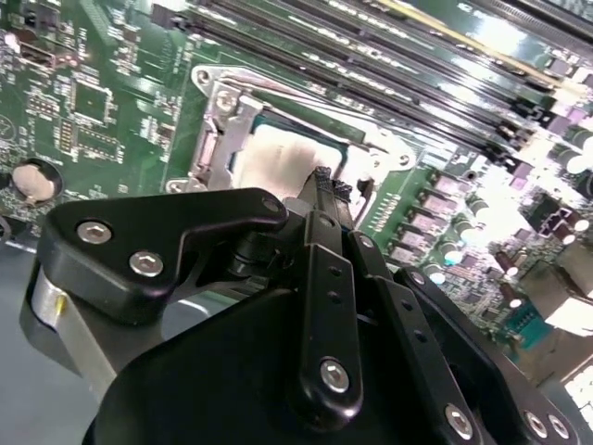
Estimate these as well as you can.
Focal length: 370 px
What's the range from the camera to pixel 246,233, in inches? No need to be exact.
4 in
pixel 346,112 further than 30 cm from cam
no
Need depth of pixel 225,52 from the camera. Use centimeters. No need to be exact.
15 cm
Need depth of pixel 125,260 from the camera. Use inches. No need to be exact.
3 in
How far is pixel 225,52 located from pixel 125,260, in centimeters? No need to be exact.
11 cm
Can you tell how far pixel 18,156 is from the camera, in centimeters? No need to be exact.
18 cm
